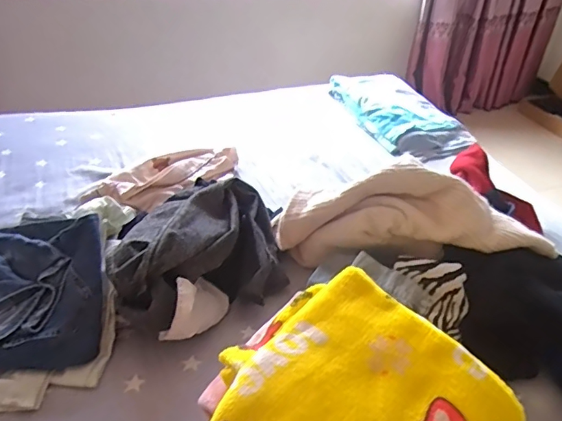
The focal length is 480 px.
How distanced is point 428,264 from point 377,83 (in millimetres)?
1098

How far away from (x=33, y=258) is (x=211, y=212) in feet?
1.02

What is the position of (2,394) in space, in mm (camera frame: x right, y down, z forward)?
(-401, 264, 686)

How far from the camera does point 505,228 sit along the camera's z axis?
0.84 meters

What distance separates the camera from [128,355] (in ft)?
2.55

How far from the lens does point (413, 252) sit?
85.9 centimetres

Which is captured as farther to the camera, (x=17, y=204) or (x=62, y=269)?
(x=17, y=204)

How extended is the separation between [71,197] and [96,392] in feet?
1.80

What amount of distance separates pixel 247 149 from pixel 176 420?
78.2cm

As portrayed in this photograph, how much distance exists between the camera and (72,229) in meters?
0.83

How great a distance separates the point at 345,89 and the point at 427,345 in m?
1.23

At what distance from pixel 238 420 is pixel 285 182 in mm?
775

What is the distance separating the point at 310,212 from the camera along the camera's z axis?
0.91 m

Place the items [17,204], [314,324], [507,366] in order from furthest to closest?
[17,204] > [507,366] > [314,324]

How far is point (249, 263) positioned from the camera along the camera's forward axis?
3.285ft

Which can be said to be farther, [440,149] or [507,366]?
[440,149]

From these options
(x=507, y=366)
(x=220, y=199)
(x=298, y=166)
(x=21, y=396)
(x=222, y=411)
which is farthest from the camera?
(x=298, y=166)

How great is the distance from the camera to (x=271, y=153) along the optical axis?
1.32 m

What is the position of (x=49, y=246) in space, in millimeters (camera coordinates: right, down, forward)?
(-395, 61, 818)

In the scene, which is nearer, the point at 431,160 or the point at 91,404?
the point at 91,404

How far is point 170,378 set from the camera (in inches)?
29.52

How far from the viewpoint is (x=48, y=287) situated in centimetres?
77.8

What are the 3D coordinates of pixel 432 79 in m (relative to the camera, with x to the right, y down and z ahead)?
(0.829, -0.714, 2.674)
